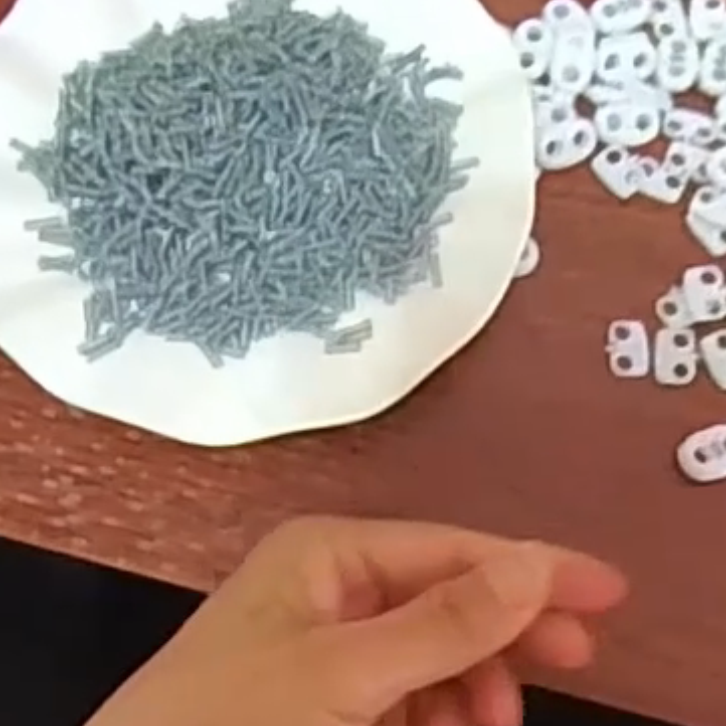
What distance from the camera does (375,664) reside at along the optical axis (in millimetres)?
263

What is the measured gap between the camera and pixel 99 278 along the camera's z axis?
1.183 feet

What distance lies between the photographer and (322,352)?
1.162 feet

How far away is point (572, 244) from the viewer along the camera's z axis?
1.254ft

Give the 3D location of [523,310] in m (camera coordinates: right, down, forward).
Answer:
(0.052, -0.017, 0.370)

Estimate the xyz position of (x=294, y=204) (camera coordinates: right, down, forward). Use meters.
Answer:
(-0.022, -0.051, 0.370)

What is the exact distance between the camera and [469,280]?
360 mm

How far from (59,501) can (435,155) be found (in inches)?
6.42

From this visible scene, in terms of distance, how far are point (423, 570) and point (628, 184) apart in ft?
0.550

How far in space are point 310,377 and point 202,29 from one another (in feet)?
0.419

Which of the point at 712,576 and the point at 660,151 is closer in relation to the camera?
the point at 712,576

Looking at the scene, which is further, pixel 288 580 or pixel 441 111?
pixel 441 111

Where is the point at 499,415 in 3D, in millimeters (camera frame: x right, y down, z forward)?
(43, 16, 357)

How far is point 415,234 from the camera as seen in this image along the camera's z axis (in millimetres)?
366

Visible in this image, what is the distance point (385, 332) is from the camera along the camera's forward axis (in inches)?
13.89

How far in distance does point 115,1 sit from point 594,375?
0.205 metres

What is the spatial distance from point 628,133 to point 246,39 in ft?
0.439

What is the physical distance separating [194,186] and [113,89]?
0.043 metres

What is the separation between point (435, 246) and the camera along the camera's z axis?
0.364m

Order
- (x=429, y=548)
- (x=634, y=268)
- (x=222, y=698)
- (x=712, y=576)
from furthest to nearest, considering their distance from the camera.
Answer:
(x=634, y=268) → (x=712, y=576) → (x=429, y=548) → (x=222, y=698)

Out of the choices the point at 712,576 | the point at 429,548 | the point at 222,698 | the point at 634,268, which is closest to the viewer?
the point at 222,698

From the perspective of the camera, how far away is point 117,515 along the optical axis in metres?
0.350
